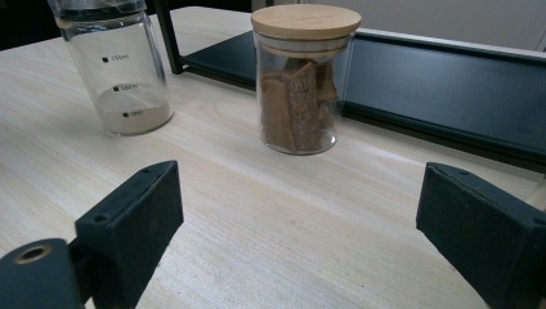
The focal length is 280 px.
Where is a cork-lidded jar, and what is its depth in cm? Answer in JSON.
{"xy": [304, 32], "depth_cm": 14.9}
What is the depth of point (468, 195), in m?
0.066
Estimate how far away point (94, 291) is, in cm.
6.2
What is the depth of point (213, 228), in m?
0.154
